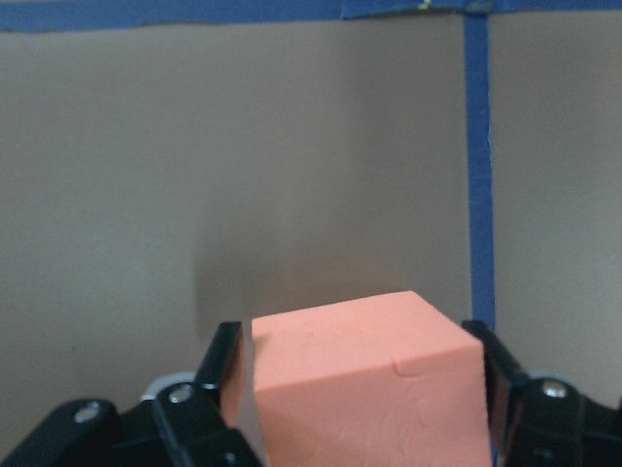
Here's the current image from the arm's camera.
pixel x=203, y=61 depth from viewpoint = 0.156 meters
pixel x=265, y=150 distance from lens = 0.162 meters
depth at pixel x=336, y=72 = 0.163 meters
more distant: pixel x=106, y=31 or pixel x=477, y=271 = pixel x=477, y=271
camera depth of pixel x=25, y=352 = 0.158 meters
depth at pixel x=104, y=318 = 0.161 meters
